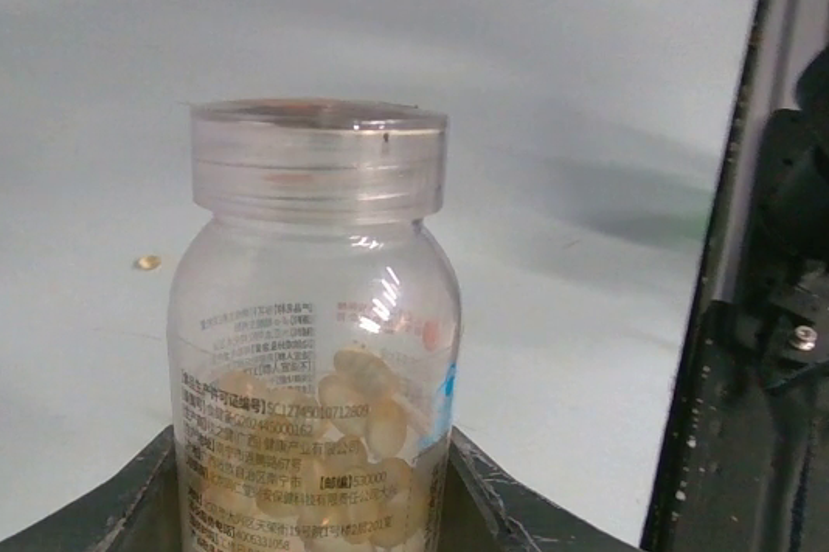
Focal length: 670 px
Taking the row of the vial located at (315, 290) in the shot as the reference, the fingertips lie below it.
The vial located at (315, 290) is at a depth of 9.6 cm.
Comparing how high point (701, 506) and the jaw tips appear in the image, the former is lower.
